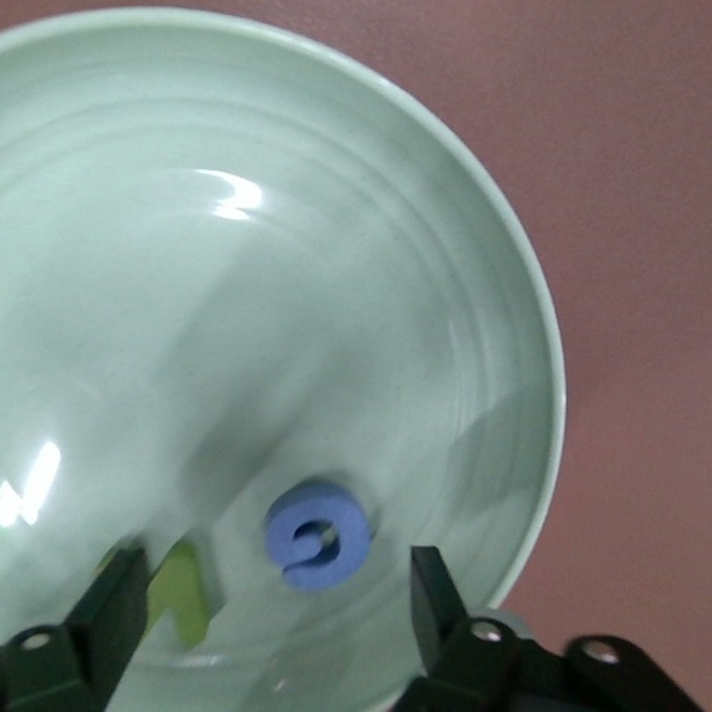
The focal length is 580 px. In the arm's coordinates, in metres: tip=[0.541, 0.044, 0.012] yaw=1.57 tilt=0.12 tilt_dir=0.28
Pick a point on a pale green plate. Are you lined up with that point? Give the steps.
Pale green plate: at (135, 267)
Spot straight below the gripper: (277, 551)
Error right in the picture ~ -0.036 m
Error up in the picture ~ 0.085 m
Picture right, in the arm's axes = (cos(yaw), sin(yaw)) = (cos(1.57), sin(1.57)) = (0.001, 1.000)
Picture up, in the arm's axes = (-sin(yaw), cos(yaw)) = (-1.000, 0.001)
Move = error right * picture right + error up * picture up = -0.036 * (0.001, 1.000) + 0.085 * (-1.000, 0.001) = (-0.085, -0.036) m
New position = tip + move = (0.541, 0.044) + (-0.085, -0.036) = (0.456, 0.008) m
Distance to move = sqrt((-0.085)**2 + (-0.036)**2) = 0.092 m
Lined up (within 0.02 m)? 0.092 >= 0.02, so no
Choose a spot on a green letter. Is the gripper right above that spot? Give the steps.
Green letter: at (181, 592)
Spot straight below the gripper: (277, 551)
Error right in the picture ~ -0.029 m
Error up in the picture ~ -0.011 m
Picture right, in the arm's axes = (cos(yaw), sin(yaw)) = (cos(1.57), sin(1.57)) = (0.001, 1.000)
Picture up, in the arm's axes = (-sin(yaw), cos(yaw)) = (-1.000, 0.001)
Move = error right * picture right + error up * picture up = -0.029 * (0.001, 1.000) + (-0.011) * (-1.000, 0.001) = (0.011, -0.029) m
New position = tip + move = (0.541, 0.044) + (0.011, -0.029) = (0.552, 0.015) m
Distance to move = sqrt(0.011**2 + (-0.029)**2) = 0.031 m
Lined up (within 0.02 m)? 0.031 >= 0.02, so no
